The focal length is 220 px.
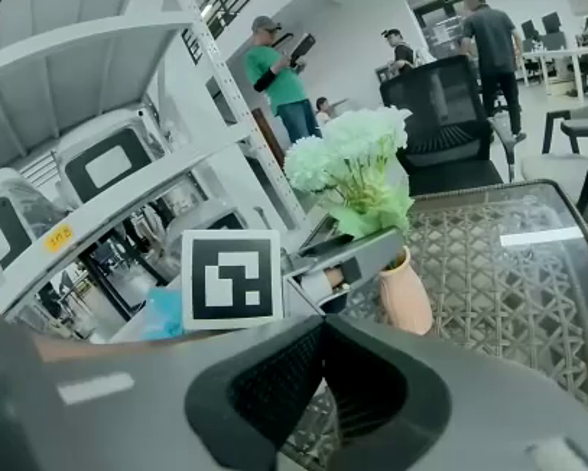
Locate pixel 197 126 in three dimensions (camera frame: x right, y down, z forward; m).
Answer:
(-0.483, -0.513, 0.952)

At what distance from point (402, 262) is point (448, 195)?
1.198 ft

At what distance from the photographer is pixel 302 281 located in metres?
0.164

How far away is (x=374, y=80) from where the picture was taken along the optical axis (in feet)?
10.542

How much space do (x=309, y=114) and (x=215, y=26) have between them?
3430mm

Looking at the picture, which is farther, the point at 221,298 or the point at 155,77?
the point at 155,77

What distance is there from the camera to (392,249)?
0.618 feet

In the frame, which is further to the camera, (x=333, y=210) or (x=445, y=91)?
(x=445, y=91)

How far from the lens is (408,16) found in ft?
7.338

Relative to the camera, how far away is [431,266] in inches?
13.29

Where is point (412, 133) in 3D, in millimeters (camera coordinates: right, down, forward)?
(591, -512, 917)

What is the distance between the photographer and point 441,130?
824 mm

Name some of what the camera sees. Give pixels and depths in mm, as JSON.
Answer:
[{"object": "flowers", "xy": [356, 159], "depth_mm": 173}, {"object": "vase", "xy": [405, 296], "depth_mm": 224}]

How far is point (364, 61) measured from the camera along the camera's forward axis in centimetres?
308.2

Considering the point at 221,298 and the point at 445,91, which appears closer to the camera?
the point at 221,298

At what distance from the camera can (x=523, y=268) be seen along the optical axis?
22.1 cm

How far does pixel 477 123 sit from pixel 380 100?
11.407 ft

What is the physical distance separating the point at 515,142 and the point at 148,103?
62.56 inches
